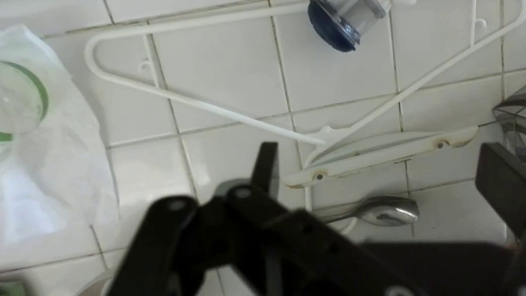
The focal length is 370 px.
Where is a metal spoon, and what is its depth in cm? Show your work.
Pixel: (383, 210)
Edges: (370, 197), (370, 223)
Apparent size = 223 - 197 = 26 px
Real size: about 2.8 cm
Distance from the camera = focal length * real size / apparent size = 370 * 2.8 / 26 = 39.8 cm
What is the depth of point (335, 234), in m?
0.089
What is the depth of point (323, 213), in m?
0.409
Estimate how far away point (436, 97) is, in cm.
38.7
